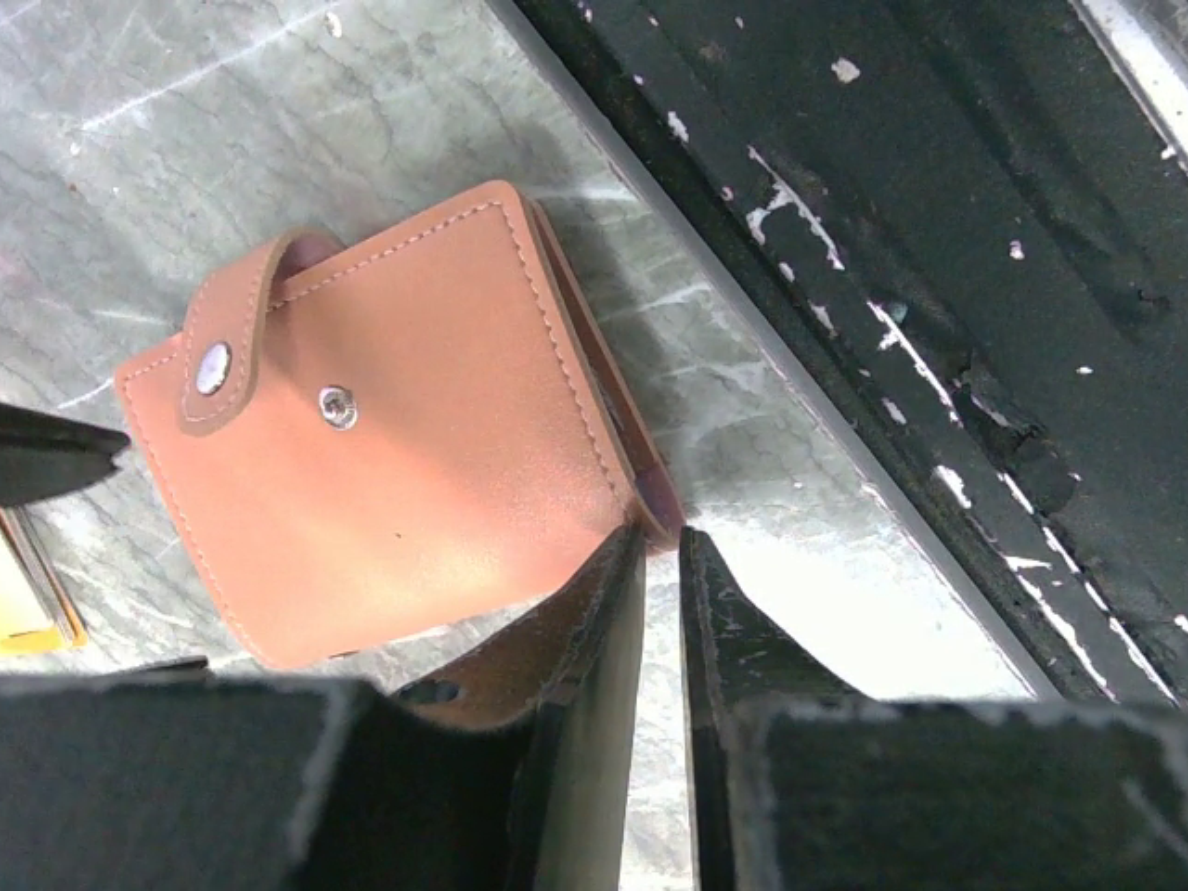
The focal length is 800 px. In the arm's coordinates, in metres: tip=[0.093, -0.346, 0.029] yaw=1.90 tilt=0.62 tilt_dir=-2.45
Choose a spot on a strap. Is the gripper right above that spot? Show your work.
Strap: at (223, 325)
Spot straight below the gripper: (686, 509)
Error right in the image ~ -0.081 m
Error up in the image ~ 0.038 m
Image right, in the arm's axes = (cos(yaw), sin(yaw)) = (cos(1.90), sin(1.90)) = (-0.323, 0.946)
Image up, in the arm's axes = (-sin(yaw), cos(yaw)) = (-0.946, -0.323)
Move = error right * image right + error up * image up = -0.081 * (-0.323, 0.946) + 0.038 * (-0.946, -0.323) = (-0.010, -0.089) m
Goal = tip + move = (0.093, -0.346) + (-0.010, -0.089) = (0.083, -0.435) m
Distance to move = sqrt((-0.010)**2 + (-0.089)**2) = 0.090 m
Lined up (within 0.02 m)? 0.090 >= 0.02, so no
